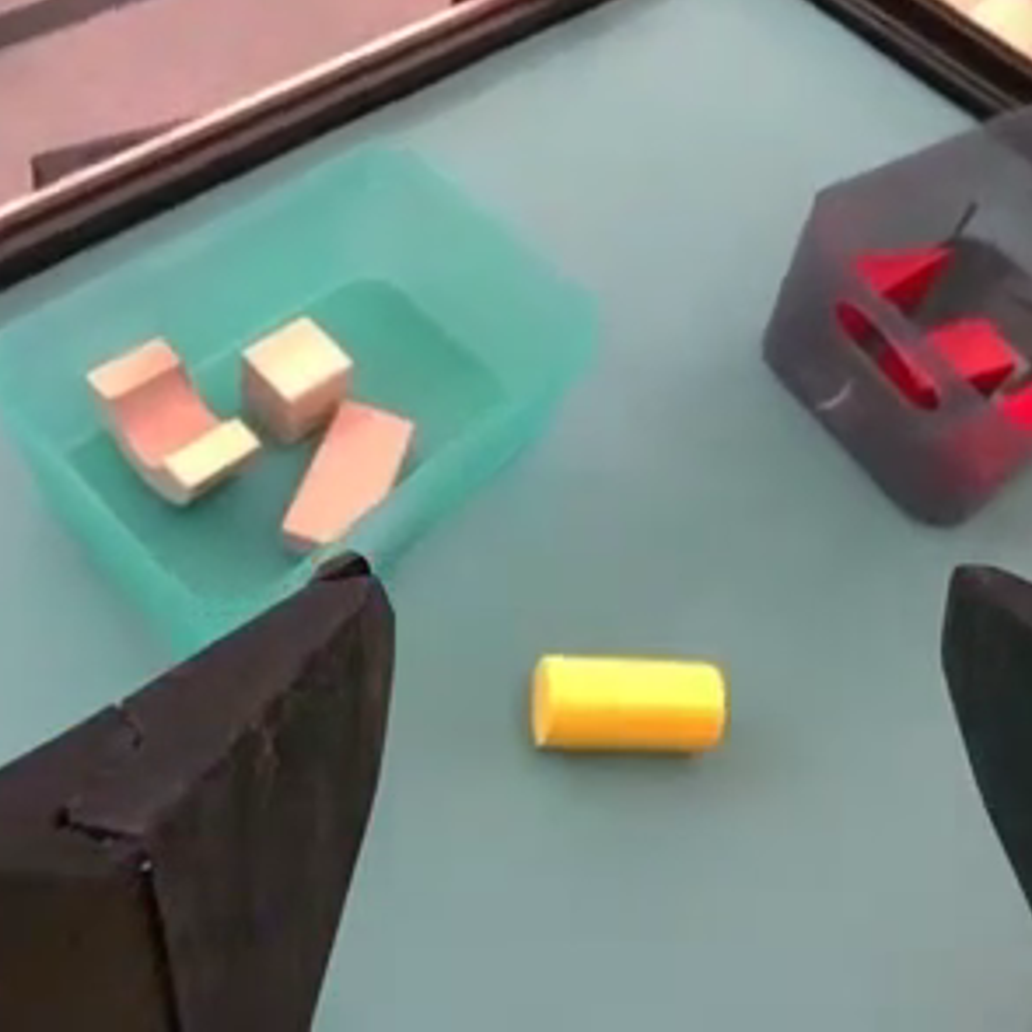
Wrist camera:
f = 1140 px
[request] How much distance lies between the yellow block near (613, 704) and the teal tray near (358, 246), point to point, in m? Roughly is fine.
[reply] My estimate is 0.22 m.
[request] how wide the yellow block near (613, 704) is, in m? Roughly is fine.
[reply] About 0.03 m, judging by the image.
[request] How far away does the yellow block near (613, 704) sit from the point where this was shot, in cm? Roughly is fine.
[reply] Maybe 37 cm.
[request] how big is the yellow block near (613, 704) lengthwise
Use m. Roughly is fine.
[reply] Around 0.06 m long.
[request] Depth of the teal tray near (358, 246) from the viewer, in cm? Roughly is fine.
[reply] Its depth is about 48 cm.
